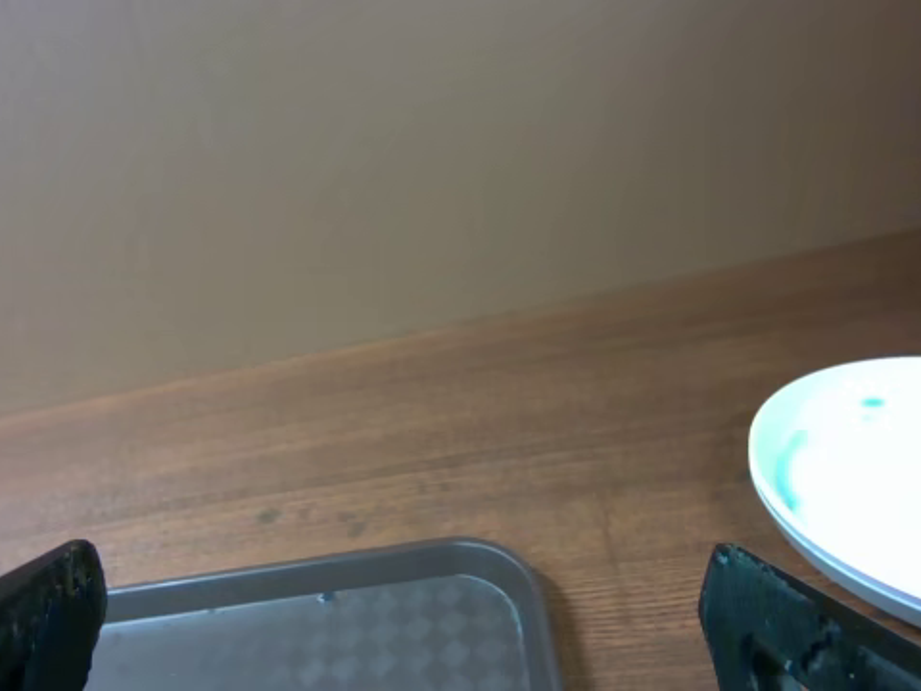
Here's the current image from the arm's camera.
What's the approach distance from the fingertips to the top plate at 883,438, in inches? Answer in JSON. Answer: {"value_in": 8.6}
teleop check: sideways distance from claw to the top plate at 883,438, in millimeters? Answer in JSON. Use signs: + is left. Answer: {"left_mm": -265}
